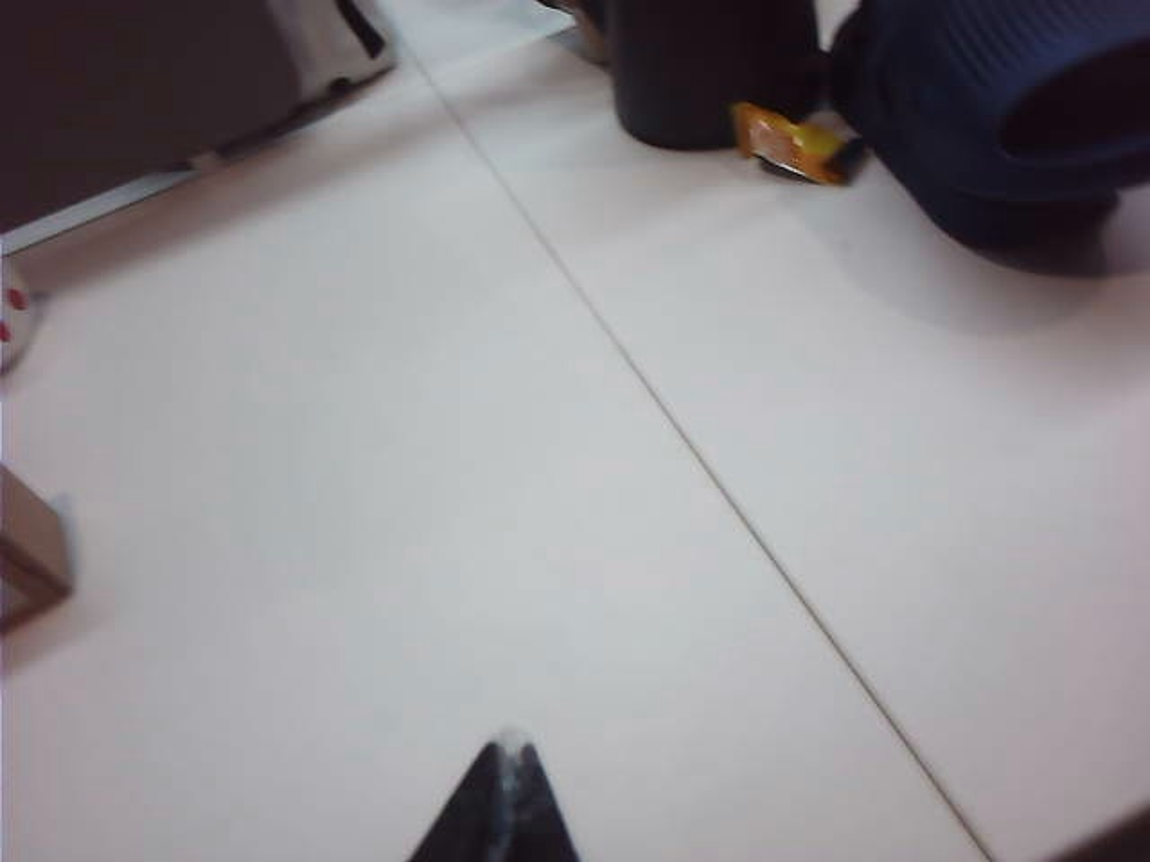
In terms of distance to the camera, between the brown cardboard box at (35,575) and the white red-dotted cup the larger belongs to the white red-dotted cup.
